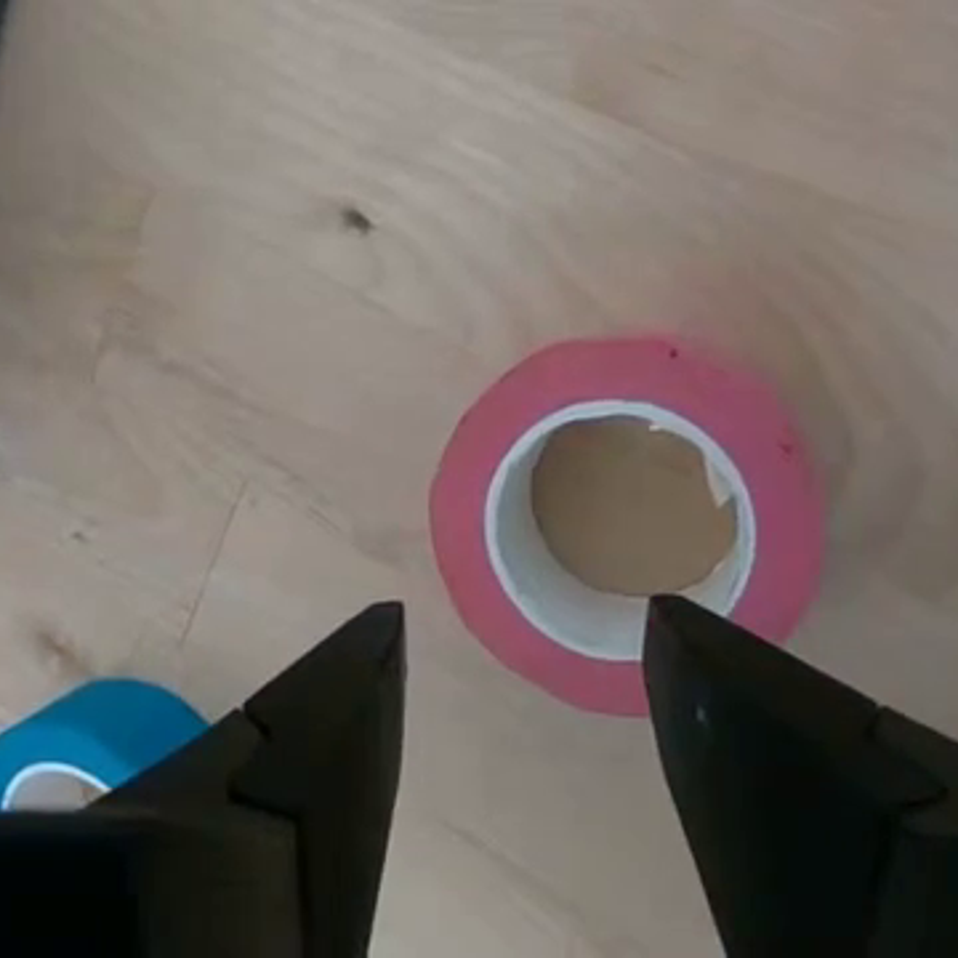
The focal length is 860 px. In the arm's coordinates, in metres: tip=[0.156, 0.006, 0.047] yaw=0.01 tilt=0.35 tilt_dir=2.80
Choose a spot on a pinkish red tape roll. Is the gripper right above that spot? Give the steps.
Pinkish red tape roll: at (557, 626)
Where the gripper would land: (595, 513)
Gap right in the picture ≈ -0.002 m
Gap up in the picture ≈ -0.014 m
Picture right, in the arm's axes = (cos(yaw), sin(yaw)) = (cos(0.01), sin(0.01)) = (1.000, 0.010)
Picture up, in the arm's axes = (-sin(yaw), cos(yaw)) = (-0.010, 1.000)
Move = gap right * picture right + gap up * picture up = -0.002 * (1.000, 0.010) + (-0.014) * (-0.010, 1.000) = (-0.002, -0.014) m
Target = tip + move = (0.156, 0.006) + (-0.002, -0.014) = (0.154, -0.008) m
Distance to move = sqrt((-0.002)^2 + (-0.014)^2) = 0.014 m
Lined up (within 0.02 m)? 0.014 < 0.02, so yes
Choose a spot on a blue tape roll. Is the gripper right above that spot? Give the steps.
Blue tape roll: at (121, 722)
Where the gripper would land: (595, 513)
Gap right in the picture ≈ -0.103 m
Gap up in the picture ≈ -0.055 m
Picture right, in the arm's axes = (cos(yaw), sin(yaw)) = (cos(0.01), sin(0.01)) = (1.000, 0.010)
Picture up, in the arm's axes = (-sin(yaw), cos(yaw)) = (-0.010, 1.000)
Move = gap right * picture right + gap up * picture up = -0.103 * (1.000, 0.010) + (-0.055) * (-0.010, 1.000) = (-0.102, -0.056) m
Target = tip + move = (0.156, 0.006) + (-0.102, -0.056) = (0.054, -0.050) m
Distance to move = sqrt((-0.102)^2 + (-0.056)^2) = 0.116 m
Lined up (within 0.02 m)? 0.116 >= 0.02, so no
